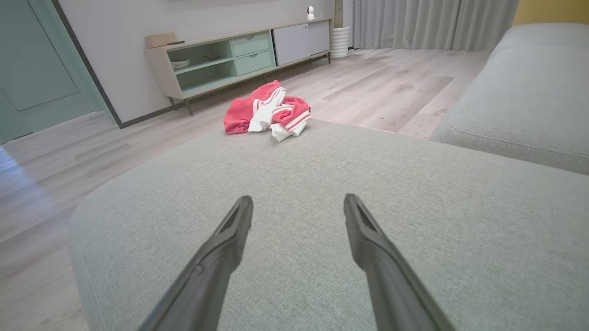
Tell me the distance from the viewpoint to the spot at x=165, y=234. (Unit: metres) No need to be exact. Answer: 0.3 m
Can you measure the spot at x=165, y=234 to the spot at x=334, y=246, in metres? No need to be exact. Answer: 0.2 m
Depth estimate for the spot at x=398, y=96, please. (Unit: metres) No need to be exact. Answer: 1.6 m
What's the distance from my viewpoint to the spot at x=334, y=246, in metres? No need to be exact. Answer: 0.2 m
Tell me which of the spot at x=70, y=67 and the spot at x=506, y=174 is more distant from the lens. Answer: The spot at x=70, y=67
How far away from the viewer does the spot at x=208, y=58 sit, in metres? No need to be exact. Answer: 2.0 m
